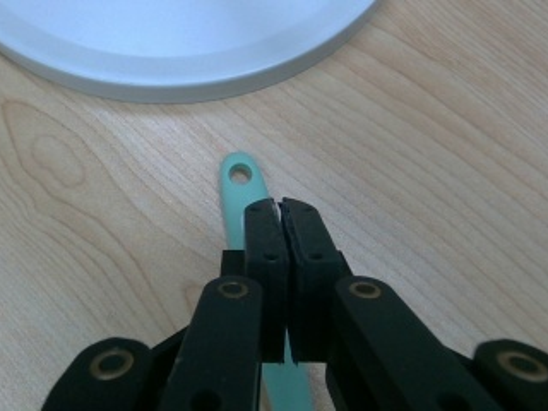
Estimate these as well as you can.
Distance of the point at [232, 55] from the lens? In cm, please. 13.4 centimetres
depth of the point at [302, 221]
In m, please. 0.090 metres
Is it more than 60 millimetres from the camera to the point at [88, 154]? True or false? true
